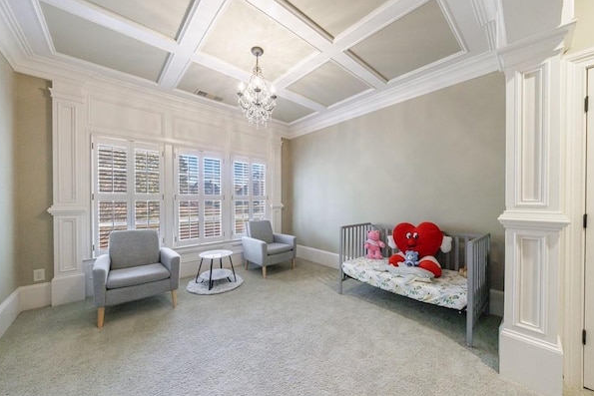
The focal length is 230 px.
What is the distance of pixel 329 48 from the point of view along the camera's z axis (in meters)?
2.52

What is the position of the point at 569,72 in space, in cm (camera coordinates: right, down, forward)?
(181, -83, 159)

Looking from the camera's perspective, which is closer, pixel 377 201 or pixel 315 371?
pixel 315 371

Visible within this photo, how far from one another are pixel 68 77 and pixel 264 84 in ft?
8.02

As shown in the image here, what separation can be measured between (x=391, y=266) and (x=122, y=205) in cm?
370

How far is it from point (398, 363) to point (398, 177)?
2404 millimetres

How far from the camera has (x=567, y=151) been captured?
5.16ft

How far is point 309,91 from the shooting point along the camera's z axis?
354cm

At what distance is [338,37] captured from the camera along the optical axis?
93.8 inches

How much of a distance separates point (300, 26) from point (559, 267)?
2722 millimetres

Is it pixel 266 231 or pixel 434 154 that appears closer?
pixel 434 154

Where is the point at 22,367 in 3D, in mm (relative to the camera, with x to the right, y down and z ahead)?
(-2042, 1265, 1708)

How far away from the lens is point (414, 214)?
129 inches

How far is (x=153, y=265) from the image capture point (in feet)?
9.51

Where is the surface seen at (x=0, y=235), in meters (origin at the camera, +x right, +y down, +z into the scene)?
(-2.84, 0.37, 2.24)

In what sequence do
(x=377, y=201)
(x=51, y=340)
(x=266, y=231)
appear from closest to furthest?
(x=51, y=340)
(x=377, y=201)
(x=266, y=231)

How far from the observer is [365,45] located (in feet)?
8.18

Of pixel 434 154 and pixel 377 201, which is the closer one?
pixel 434 154

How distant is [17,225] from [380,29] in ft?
14.4

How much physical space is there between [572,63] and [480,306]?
2.07 metres

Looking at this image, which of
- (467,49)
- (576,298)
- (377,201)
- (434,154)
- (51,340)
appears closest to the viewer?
(576,298)

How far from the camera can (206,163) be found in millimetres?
4112

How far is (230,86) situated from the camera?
3396 mm
